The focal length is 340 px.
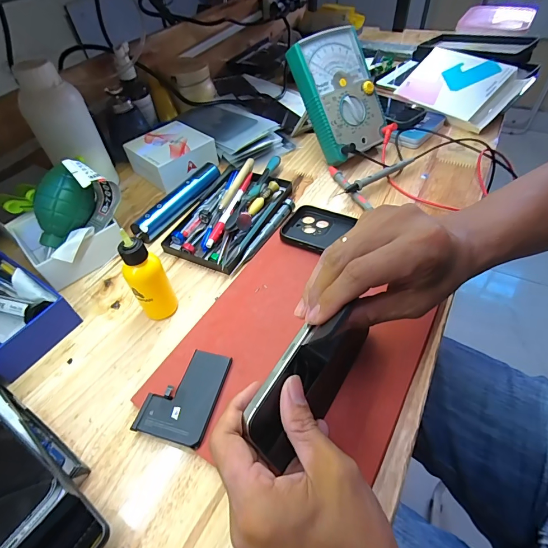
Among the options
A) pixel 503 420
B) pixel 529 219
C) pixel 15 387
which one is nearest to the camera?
pixel 529 219

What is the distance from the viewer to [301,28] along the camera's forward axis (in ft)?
3.324

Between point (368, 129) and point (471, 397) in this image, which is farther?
point (368, 129)

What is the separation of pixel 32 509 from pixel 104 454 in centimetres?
5.5

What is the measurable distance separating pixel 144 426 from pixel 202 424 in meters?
0.046

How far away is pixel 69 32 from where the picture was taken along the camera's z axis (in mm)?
559

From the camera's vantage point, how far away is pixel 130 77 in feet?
1.770

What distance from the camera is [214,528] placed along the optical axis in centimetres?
23.0

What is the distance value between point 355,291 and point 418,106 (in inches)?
19.88

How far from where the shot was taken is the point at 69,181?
0.380m

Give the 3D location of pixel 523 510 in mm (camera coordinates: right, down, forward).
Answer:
(277, 262, 382)

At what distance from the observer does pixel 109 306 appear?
0.363 meters

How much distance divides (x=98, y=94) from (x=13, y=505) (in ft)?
1.712

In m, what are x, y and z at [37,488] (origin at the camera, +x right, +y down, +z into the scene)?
(-0.158, 0.143, 0.222)

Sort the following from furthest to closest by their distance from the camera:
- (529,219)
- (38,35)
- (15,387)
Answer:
(38,35), (15,387), (529,219)

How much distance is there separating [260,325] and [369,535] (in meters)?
0.186

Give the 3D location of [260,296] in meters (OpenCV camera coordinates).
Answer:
(-0.015, 0.024, 0.349)

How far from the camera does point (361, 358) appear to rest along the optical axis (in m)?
0.298

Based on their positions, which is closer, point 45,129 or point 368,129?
point 45,129

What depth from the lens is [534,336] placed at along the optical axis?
131.7 centimetres

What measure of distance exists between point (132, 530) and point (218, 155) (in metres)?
0.463

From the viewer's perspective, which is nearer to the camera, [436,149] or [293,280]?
[293,280]

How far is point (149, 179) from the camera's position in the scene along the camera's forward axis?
0.517 meters
